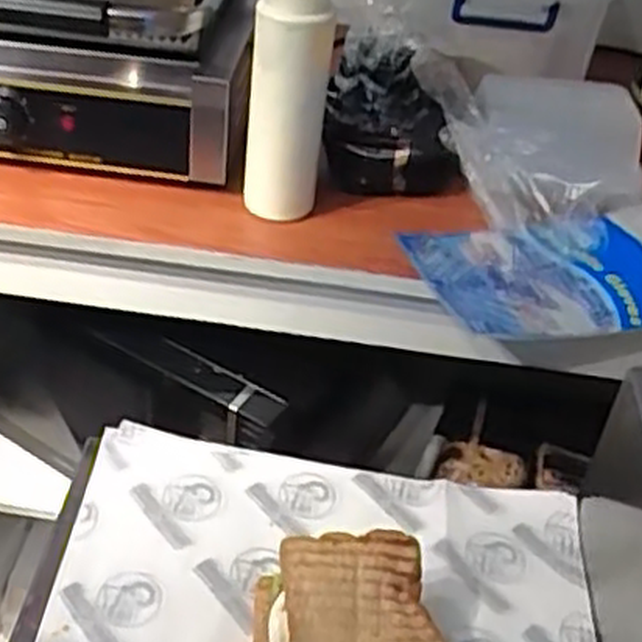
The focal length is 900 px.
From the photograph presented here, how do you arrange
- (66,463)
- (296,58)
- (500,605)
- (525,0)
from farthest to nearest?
1. (66,463)
2. (525,0)
3. (296,58)
4. (500,605)

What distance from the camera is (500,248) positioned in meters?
0.84

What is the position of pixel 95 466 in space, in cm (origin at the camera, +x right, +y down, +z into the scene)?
(-17.0, 11.0, 67.3)

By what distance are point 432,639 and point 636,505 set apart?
9.37 inches

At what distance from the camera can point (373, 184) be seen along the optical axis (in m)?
0.91

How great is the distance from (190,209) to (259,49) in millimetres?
179

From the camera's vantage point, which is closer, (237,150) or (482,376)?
(237,150)

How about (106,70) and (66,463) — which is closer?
(106,70)

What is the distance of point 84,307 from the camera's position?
2.888ft

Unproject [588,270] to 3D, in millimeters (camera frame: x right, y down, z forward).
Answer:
(231, -45, 806)

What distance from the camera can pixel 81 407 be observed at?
1.16 m

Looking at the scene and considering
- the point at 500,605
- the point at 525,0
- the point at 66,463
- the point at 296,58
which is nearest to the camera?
the point at 500,605

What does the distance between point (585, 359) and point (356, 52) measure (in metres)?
0.38

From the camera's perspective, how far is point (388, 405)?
4.847 feet

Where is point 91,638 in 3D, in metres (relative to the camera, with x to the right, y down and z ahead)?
(-0.147, 0.203, 0.573)

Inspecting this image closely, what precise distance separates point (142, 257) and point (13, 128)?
0.18 meters

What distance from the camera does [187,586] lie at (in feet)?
2.00

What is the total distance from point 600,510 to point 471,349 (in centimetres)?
20.6

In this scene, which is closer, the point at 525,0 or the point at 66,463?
the point at 525,0

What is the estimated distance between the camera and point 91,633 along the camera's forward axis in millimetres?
575

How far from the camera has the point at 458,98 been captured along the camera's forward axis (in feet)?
2.81

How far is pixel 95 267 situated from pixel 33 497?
427 mm

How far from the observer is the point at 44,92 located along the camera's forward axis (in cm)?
83.8
